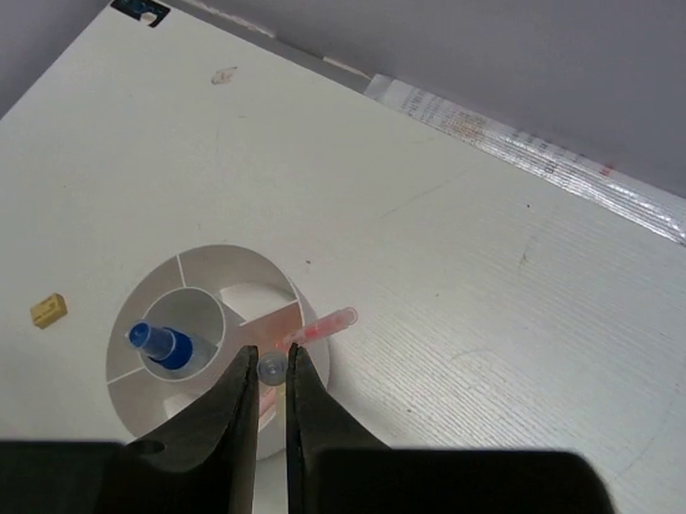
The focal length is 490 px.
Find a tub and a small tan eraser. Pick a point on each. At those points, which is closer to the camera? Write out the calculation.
Tub: at (234, 271), depth ≈ 38.4 cm
Small tan eraser: at (49, 309), depth ≈ 48.8 cm
Compare the depths: 38.4 < 48.8
Answer: tub
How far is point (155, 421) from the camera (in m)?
0.364
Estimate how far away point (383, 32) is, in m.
0.442
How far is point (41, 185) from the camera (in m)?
0.577
